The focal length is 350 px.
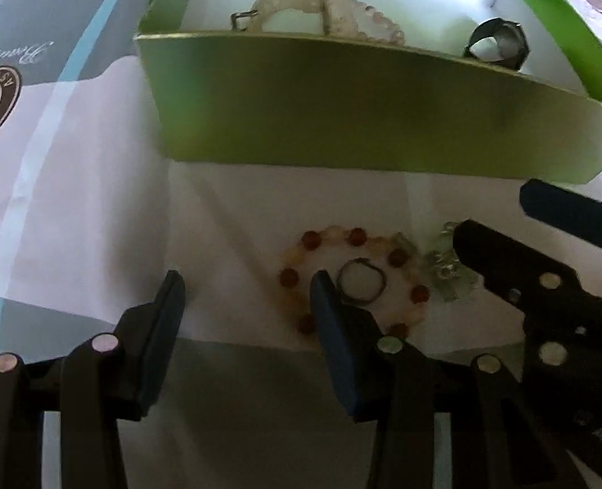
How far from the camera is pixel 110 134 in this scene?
0.142 metres

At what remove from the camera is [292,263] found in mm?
138

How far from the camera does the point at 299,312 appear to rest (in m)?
0.132

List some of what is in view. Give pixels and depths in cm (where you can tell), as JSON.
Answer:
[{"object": "green box", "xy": [357, 114], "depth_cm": 12.0}, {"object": "red-and-orange bead bracelet", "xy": [301, 253]}, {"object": "dark ring", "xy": [360, 280]}, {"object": "black watch", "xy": [502, 40], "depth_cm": 20.3}]

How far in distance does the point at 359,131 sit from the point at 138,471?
159mm

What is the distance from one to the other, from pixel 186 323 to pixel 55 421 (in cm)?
7.4

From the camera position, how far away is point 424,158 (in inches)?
5.88

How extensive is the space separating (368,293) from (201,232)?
73 mm

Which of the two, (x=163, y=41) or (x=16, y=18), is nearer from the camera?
(x=163, y=41)

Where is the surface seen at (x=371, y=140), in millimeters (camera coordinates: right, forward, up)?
(30, 136, 42)

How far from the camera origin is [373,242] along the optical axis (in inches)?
5.77

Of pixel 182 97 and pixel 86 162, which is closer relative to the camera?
pixel 182 97

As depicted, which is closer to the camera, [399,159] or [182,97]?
[182,97]

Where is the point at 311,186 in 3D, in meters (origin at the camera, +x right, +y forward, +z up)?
(0.005, 0.151, 0.025)

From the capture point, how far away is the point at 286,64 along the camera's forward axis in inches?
3.75

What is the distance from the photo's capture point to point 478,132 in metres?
0.131

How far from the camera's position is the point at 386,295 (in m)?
0.140

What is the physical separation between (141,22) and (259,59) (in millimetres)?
39
